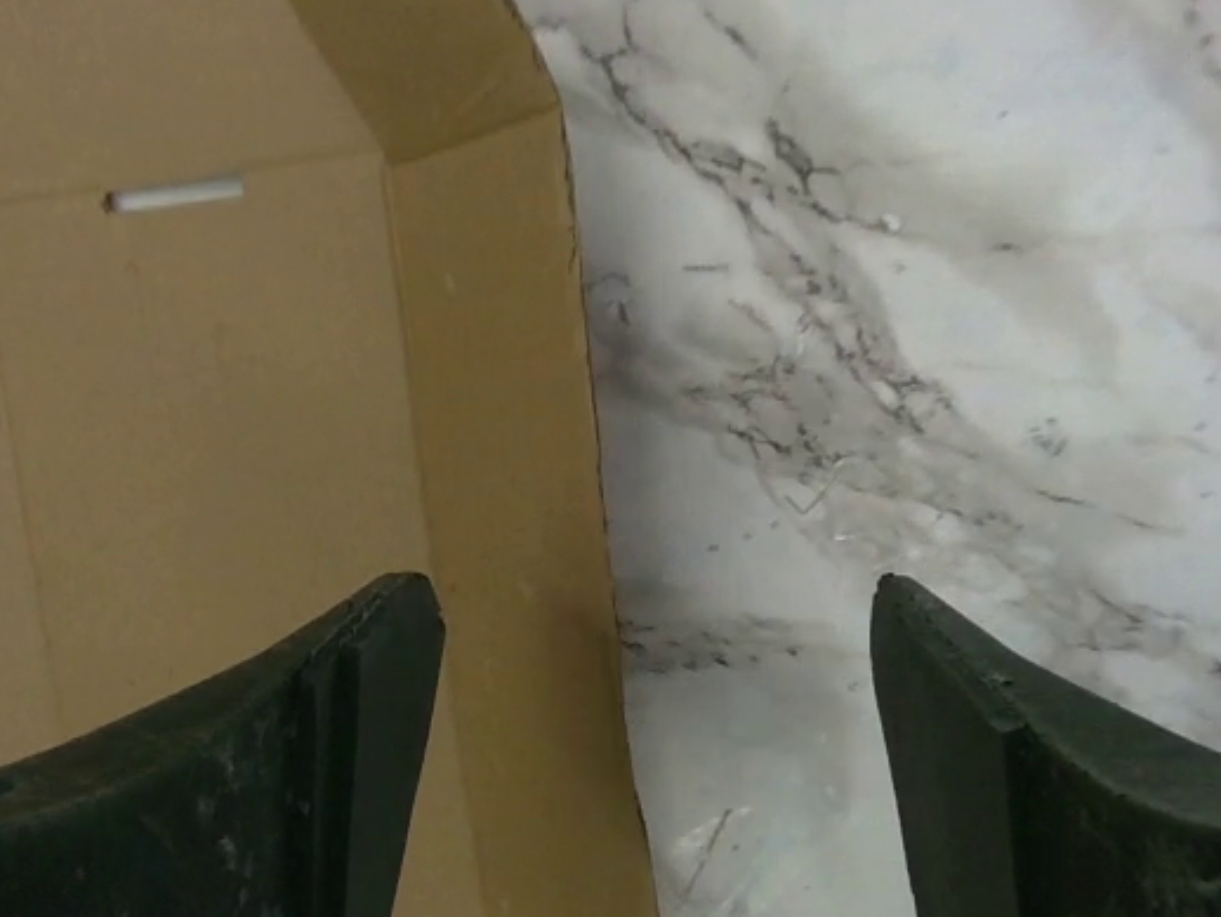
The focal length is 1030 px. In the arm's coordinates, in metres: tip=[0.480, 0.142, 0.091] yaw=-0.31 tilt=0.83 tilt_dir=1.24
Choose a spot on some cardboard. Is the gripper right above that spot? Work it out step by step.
Cardboard: pixel (88, 418)
Spot straight below the gripper: (656, 540)
Error right in the image ≈ -0.120 m
Error up in the image ≈ 0.027 m
Image right, in the arm's axes = (cos(yaw), sin(yaw)) = (cos(-0.31), sin(-0.31)) = (0.952, -0.305)
Image up, in the arm's axes = (-sin(yaw), cos(yaw)) = (0.305, 0.952)
Move = error right × image right + error up × image up = -0.120 × (0.952, -0.305) + 0.027 × (0.305, 0.952) = (-0.106, 0.062) m
Target = tip + move = (0.480, 0.142) + (-0.106, 0.062) = (0.374, 0.204) m
Distance to move = √((-0.106)² + 0.062²) = 0.123 m
Lined up (within 0.02 m)? 0.123 ≥ 0.02, so no
